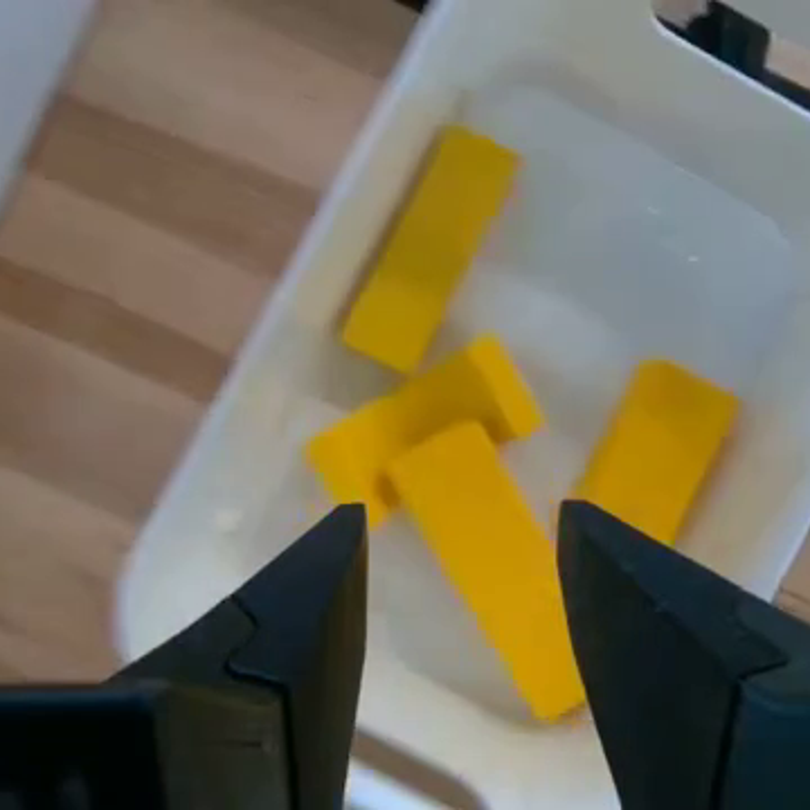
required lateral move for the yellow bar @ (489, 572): Right.
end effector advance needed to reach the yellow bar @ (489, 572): 8.7 centimetres.
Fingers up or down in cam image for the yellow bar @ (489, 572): Down.
